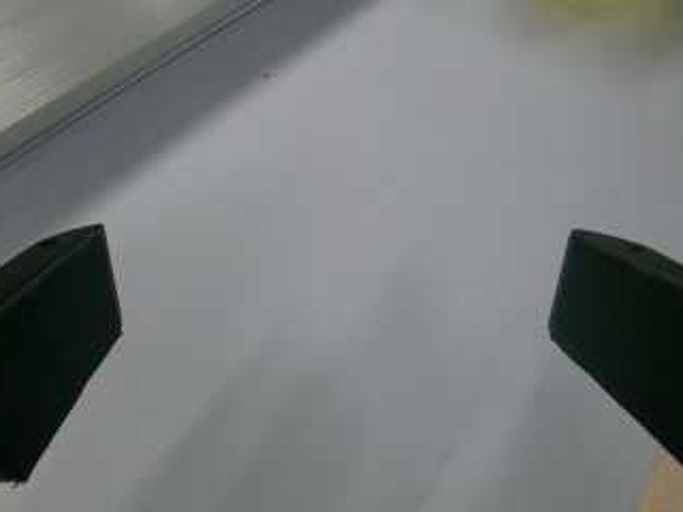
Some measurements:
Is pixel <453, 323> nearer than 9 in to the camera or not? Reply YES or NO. YES.
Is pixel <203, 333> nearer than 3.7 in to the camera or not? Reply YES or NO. NO.
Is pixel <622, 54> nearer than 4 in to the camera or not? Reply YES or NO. NO.
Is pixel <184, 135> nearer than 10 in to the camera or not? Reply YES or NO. YES.
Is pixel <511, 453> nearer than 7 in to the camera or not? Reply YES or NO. YES.
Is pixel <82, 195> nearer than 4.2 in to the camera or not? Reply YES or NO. NO.
